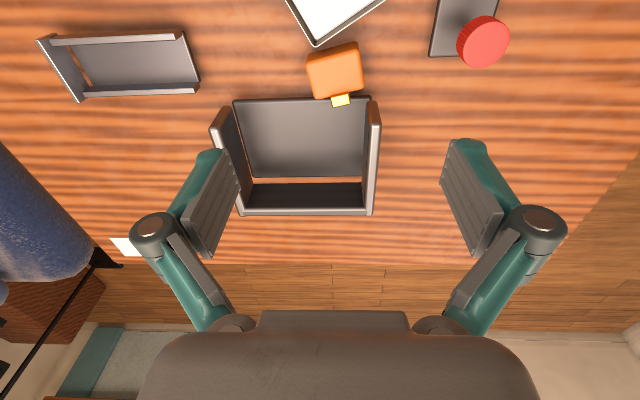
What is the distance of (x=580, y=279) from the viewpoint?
2388mm

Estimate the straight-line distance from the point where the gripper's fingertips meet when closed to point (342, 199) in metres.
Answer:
0.486

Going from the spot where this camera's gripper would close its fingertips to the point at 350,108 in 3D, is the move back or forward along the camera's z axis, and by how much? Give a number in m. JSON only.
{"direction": "forward", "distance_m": 0.440}

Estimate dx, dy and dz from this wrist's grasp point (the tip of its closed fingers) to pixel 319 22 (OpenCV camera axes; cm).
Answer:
(-0.8, -28.5, 35.7)

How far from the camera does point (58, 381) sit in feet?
9.885

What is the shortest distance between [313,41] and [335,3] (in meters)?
0.066

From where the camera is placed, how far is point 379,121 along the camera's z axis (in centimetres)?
46.9

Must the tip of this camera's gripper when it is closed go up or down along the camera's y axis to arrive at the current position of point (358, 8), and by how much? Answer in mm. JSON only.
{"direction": "up", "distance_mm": 298}

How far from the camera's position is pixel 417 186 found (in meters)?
0.737

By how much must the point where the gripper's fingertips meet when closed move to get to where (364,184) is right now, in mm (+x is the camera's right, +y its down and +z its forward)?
(80, -14, 434)

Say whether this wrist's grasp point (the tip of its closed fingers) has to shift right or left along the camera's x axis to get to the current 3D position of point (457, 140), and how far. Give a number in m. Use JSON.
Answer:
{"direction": "right", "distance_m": 0.049}

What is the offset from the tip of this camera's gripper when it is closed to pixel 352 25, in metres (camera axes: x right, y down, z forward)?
(0.048, -0.282, 0.361)

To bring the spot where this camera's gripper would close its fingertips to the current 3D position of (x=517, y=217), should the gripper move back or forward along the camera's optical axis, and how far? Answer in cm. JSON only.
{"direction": "back", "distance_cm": 4.7}

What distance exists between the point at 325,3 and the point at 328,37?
0.050m

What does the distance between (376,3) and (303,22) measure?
0.122 meters

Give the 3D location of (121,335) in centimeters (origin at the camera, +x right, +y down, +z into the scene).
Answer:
(-221.9, 151.5, 324.5)

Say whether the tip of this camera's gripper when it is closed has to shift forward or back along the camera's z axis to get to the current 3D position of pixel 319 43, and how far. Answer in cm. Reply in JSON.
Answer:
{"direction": "forward", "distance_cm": 35.9}

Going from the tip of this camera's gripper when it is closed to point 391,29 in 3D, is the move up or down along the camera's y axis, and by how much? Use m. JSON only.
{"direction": "up", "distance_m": 0.276}

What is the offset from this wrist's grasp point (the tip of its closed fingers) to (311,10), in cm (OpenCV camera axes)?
(-2.2, -29.8, 34.6)

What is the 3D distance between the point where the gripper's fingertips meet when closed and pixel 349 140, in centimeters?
50.7
